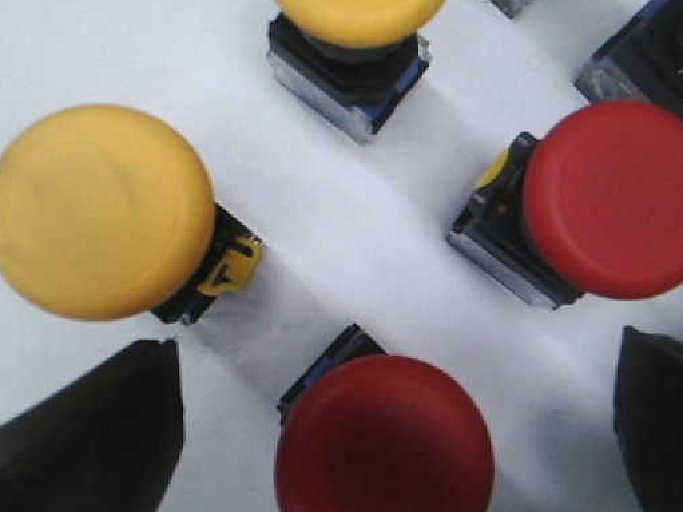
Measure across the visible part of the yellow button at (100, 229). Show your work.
True size ≈ 3.7 cm
Opposite edges: (100, 106), (100, 318)
Size in the image = 318 - 106 = 212 px
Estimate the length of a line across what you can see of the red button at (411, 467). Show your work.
True size ≈ 3.8 cm
Opposite edges: (276, 467), (493, 467)
Size in the image = 493 - 276 = 217 px
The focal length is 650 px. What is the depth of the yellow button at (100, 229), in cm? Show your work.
Distance from the camera = focal length · true size / size in the image = 650 · 3.7 / 212 = 11.3 cm
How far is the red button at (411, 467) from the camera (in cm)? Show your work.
Distance from the camera = focal length · true size / size in the image = 650 · 3.8 / 217 = 11.4 cm
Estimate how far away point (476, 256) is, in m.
0.183
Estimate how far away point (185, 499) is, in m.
0.178
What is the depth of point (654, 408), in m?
0.095
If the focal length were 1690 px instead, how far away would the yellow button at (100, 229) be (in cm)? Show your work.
Distance from the camera = focal length · true size / size in the image = 1690 · 3.7 / 212 = 29.5 cm
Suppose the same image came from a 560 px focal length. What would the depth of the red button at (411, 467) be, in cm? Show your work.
Distance from the camera = focal length · true size / size in the image = 560 · 3.8 / 217 = 9.8 cm
